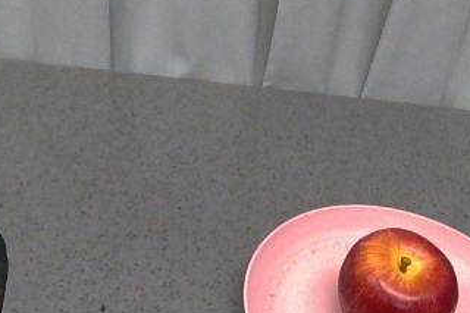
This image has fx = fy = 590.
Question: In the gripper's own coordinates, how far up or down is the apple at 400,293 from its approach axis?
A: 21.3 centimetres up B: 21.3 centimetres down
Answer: B

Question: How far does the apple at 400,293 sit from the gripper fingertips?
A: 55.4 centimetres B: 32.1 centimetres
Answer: B

